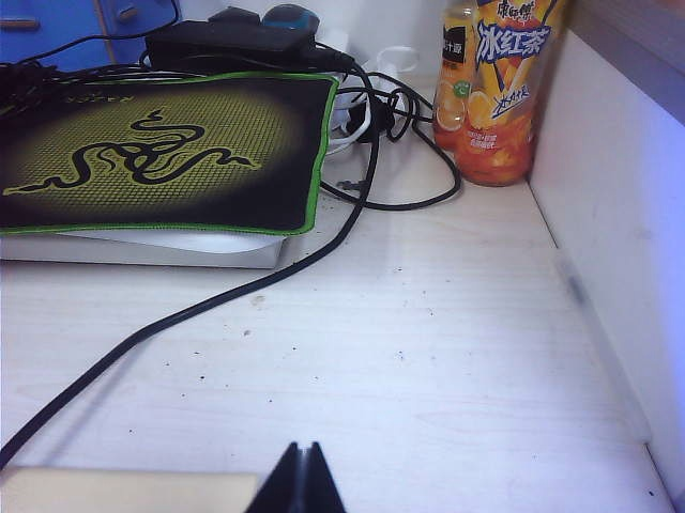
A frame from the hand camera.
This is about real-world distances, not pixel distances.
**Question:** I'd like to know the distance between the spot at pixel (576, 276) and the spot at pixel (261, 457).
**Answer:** 9.2 inches

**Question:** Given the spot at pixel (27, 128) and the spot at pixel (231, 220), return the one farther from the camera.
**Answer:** the spot at pixel (27, 128)

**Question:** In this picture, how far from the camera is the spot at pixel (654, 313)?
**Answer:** 9.3 inches

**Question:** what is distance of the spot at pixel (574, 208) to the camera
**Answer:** 13.3 inches

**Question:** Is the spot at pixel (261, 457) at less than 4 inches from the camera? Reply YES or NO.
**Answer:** NO

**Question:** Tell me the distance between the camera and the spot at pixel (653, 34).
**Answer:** 9.8 inches

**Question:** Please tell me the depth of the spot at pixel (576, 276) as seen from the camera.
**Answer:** 13.0 inches

